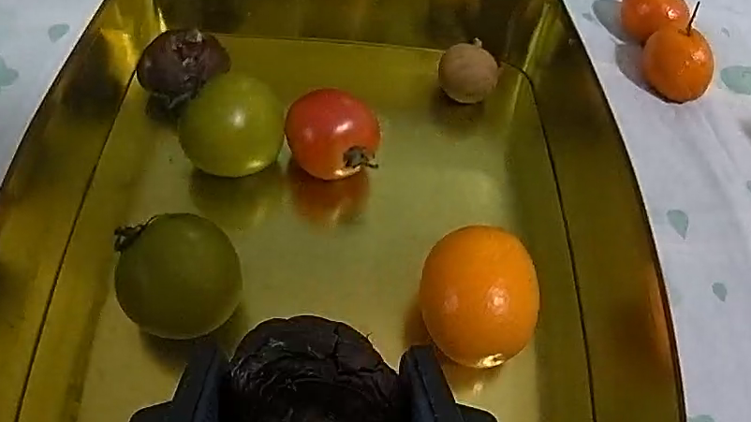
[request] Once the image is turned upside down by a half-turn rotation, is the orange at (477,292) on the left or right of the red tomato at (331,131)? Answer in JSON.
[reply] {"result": "left"}
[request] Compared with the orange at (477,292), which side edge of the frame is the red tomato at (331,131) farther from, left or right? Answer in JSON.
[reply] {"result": "right"}
